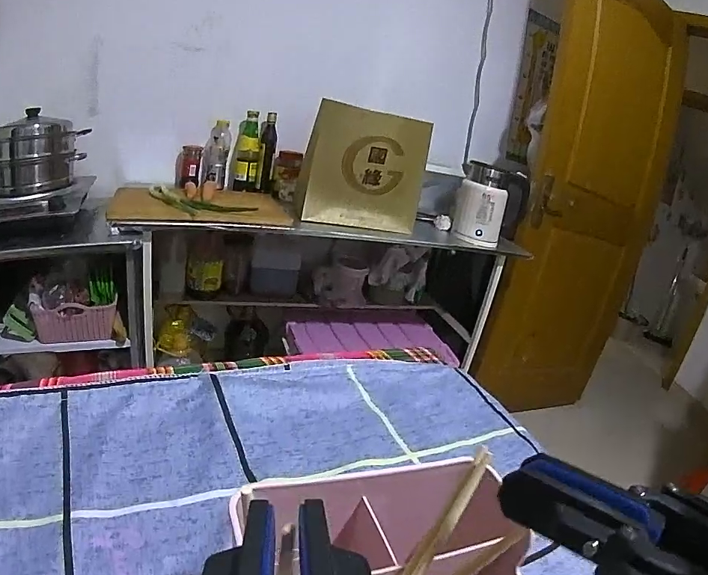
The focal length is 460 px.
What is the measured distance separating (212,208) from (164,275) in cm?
38.5

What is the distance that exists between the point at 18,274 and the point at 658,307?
4.353m

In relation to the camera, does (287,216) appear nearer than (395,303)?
Yes

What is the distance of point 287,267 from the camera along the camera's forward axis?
1.474 meters

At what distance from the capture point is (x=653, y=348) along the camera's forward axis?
3.271m

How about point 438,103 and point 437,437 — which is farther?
point 438,103

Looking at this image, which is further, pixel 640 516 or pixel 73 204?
pixel 73 204

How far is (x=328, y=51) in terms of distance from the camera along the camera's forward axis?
1384 millimetres

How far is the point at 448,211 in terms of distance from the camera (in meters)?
1.466

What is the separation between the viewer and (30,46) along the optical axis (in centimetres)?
100.9

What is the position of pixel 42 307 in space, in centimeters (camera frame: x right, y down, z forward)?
(-74.1, 1.2, 92.7)

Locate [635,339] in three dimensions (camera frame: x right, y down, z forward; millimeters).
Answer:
(2338, 284, 3281)

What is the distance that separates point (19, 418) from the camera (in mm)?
344

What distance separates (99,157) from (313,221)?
0.722m

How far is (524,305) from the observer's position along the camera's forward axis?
1.578 metres

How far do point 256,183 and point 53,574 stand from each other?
1303 millimetres

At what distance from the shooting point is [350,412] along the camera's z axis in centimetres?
48.3

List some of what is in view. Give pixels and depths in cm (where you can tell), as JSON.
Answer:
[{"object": "checked cloth", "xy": [13, 471], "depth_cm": 29.2}, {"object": "pink utensil holder", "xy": [454, 538]}]
